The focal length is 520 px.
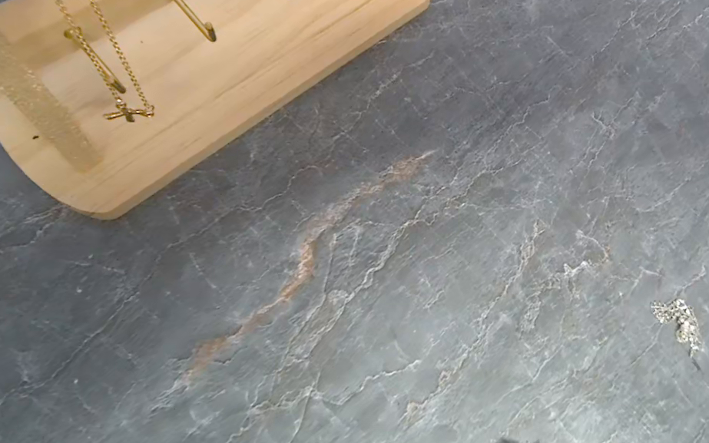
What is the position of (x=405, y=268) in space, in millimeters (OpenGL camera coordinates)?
(33, -26, -312)

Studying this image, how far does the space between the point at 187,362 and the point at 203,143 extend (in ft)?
0.35

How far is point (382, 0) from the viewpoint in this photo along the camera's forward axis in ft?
1.12

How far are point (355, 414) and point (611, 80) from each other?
11.19 inches

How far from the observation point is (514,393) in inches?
11.69

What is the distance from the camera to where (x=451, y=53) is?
0.35 meters

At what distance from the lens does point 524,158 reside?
0.34 m

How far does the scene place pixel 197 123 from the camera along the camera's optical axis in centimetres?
31.1

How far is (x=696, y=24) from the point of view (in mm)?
386

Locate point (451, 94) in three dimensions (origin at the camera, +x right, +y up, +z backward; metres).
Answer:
(0.067, 0.081, -0.344)

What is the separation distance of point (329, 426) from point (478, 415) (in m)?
0.08

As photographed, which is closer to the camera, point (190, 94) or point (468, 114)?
point (190, 94)

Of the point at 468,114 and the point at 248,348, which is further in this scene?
the point at 468,114

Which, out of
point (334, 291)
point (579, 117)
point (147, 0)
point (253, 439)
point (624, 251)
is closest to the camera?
point (147, 0)

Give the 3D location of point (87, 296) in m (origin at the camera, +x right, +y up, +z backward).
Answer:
(-0.123, -0.033, -0.296)

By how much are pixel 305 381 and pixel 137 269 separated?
0.327 feet

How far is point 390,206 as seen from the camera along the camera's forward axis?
0.32 m

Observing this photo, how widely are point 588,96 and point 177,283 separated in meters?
0.29

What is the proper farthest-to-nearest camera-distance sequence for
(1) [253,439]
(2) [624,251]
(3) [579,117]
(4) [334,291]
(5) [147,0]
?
1. (3) [579,117]
2. (2) [624,251]
3. (4) [334,291]
4. (1) [253,439]
5. (5) [147,0]

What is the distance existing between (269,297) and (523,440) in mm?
161

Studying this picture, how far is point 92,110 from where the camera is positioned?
1.003ft

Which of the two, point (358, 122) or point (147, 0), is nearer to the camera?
point (147, 0)

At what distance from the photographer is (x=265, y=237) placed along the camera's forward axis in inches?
12.21
